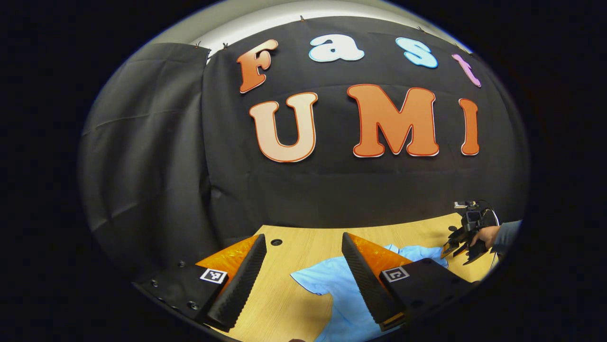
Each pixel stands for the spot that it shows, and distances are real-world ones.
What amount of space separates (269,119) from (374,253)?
698 millimetres

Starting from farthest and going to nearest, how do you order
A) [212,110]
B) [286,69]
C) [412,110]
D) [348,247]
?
1. [212,110]
2. [286,69]
3. [412,110]
4. [348,247]

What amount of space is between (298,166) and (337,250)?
16.76 inches

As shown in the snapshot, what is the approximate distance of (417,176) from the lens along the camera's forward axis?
19.81 inches

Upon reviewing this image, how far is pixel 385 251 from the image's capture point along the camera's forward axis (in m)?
0.10

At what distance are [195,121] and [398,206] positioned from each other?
3.965ft

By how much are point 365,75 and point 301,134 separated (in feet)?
1.40

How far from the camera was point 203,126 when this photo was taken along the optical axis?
737 mm

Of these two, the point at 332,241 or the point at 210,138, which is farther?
the point at 210,138

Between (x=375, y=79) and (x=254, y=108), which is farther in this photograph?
(x=254, y=108)

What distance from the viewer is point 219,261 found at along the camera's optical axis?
8.4 centimetres

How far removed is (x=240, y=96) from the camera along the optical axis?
0.72 metres

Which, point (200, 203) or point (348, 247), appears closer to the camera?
point (348, 247)

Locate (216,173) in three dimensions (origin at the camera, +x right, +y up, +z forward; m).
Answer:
(-0.486, -0.001, 0.760)

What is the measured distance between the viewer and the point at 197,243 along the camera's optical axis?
1.909 ft

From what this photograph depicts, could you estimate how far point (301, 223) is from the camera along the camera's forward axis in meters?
0.72

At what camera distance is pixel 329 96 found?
0.55 metres

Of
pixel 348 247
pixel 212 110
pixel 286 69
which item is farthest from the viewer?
pixel 212 110

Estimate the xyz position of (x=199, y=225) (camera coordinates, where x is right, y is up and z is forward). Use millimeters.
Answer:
(-550, -312, 624)

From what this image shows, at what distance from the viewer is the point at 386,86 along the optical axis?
469 millimetres

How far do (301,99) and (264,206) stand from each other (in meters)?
0.61

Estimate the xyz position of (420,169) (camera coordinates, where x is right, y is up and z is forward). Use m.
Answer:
(0.487, 0.020, 0.493)

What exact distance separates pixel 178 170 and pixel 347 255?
34.53 inches
